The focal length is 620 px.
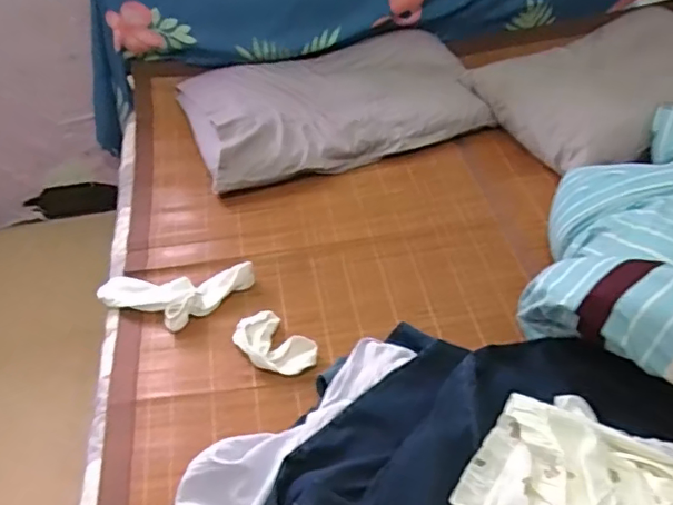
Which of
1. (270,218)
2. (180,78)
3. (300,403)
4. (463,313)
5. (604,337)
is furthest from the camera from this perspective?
(180,78)

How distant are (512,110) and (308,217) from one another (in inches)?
21.39

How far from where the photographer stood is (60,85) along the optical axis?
177.9cm

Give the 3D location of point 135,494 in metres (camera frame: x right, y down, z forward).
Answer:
(-0.278, 0.334, 0.864)

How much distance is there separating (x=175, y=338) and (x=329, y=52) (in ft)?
3.064

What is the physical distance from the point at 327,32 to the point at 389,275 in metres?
0.788

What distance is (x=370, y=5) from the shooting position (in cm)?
162.5

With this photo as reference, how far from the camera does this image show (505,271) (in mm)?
1155

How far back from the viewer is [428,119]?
4.690 ft

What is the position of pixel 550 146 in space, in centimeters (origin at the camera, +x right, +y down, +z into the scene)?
(46.6, -23.2, 135.1)

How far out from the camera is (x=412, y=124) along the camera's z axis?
4.691 ft

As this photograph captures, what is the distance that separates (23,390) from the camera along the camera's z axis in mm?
1589

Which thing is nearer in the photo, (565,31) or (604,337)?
(604,337)

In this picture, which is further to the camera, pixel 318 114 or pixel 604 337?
pixel 318 114

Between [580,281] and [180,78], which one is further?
[180,78]

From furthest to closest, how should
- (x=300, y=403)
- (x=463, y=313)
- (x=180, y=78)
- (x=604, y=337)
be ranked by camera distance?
(x=180, y=78)
(x=463, y=313)
(x=300, y=403)
(x=604, y=337)

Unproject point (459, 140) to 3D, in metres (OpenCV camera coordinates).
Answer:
(0.294, -0.266, 1.477)

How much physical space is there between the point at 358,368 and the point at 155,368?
1.107 feet

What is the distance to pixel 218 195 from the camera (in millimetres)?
1359

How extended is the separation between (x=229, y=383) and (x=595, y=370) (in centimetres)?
55.0

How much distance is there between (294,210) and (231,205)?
5.55 inches

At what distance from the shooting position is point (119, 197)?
139.6 cm

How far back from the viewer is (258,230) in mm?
1291
